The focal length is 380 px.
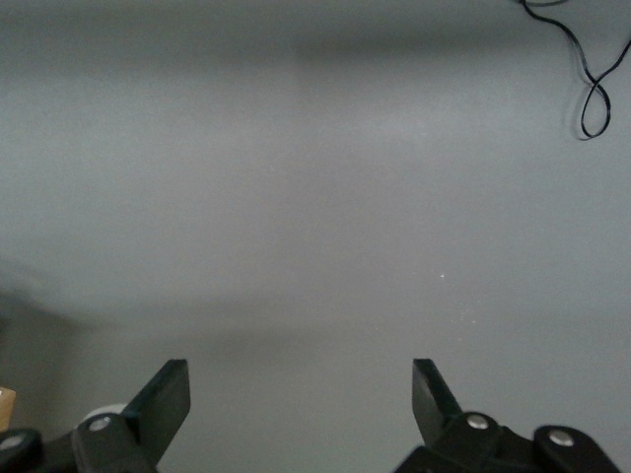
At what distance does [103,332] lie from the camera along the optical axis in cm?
59.5

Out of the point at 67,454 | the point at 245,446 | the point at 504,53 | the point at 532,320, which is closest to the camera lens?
the point at 67,454

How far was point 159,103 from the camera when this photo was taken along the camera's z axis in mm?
540

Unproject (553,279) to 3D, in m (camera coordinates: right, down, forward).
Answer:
(0.349, 0.061, 0.561)

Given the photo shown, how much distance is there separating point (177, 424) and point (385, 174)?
0.458 meters

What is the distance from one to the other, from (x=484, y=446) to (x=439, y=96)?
515mm

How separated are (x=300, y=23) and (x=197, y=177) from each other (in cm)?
25.8

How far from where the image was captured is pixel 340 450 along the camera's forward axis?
0.614m

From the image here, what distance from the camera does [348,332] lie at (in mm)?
583

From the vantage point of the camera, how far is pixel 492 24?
0.511 metres

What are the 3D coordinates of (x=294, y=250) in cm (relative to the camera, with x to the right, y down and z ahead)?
(-3.5, 1.9, 56.6)

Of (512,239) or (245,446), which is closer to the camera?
(512,239)

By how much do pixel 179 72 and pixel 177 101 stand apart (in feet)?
0.128

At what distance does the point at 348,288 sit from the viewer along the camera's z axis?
1.877 feet

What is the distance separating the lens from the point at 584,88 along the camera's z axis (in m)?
0.519

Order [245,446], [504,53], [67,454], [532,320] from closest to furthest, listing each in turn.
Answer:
[67,454]
[504,53]
[532,320]
[245,446]

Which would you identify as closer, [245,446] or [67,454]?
[67,454]

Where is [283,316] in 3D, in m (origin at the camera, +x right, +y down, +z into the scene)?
(-0.053, 0.120, 0.582)

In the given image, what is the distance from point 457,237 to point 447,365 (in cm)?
19.9

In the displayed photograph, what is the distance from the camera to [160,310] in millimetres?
587

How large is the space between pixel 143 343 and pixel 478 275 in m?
0.525

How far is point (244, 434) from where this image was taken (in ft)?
2.015
